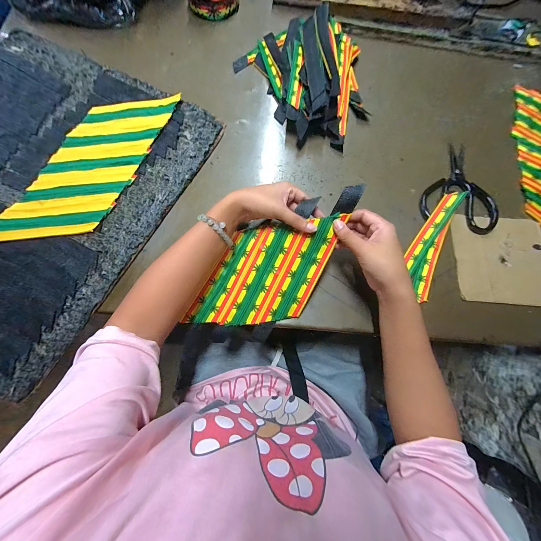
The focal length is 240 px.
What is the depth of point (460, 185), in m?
0.42
